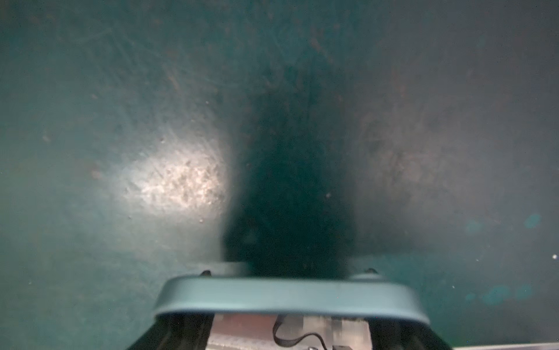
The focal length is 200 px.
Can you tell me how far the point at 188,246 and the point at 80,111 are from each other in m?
0.068

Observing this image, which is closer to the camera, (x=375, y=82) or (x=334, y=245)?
(x=375, y=82)

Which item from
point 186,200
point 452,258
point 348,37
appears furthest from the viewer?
point 452,258

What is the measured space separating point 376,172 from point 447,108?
0.120ft

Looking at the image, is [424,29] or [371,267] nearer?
[424,29]

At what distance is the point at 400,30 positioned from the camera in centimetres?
7.0

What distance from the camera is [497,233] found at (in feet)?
0.348

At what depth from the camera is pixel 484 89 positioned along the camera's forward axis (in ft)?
0.258

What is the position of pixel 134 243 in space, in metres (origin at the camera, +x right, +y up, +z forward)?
(-0.076, -0.034, 0.097)

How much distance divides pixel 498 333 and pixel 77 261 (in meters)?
0.270

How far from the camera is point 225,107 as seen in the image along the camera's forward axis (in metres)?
0.077

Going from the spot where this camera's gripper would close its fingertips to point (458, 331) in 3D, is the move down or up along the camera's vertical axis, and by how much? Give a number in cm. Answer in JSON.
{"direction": "down", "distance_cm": 5.7}

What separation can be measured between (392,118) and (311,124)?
0.033 m

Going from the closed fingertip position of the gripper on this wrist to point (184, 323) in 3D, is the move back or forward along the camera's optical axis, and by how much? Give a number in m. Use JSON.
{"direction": "back", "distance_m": 0.026}

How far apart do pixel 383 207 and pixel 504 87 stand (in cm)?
6.5

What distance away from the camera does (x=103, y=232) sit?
0.093 metres

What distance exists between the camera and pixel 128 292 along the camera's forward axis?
4.28 inches

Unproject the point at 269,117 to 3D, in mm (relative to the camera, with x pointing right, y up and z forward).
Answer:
(-7, 19, 78)

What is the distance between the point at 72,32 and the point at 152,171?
1.94 inches

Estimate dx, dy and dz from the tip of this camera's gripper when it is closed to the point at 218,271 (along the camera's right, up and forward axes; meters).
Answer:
(-0.037, -0.001, 0.012)

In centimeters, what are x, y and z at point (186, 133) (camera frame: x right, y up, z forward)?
(-4.1, 1.3, 8.0)

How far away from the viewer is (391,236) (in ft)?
0.338

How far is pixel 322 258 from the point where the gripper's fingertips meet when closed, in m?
0.023

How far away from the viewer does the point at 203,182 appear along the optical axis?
0.087 m

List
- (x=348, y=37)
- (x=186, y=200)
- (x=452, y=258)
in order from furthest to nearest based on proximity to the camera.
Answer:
(x=452, y=258), (x=186, y=200), (x=348, y=37)

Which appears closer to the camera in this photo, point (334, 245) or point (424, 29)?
point (424, 29)

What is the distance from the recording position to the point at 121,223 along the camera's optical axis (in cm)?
9.2
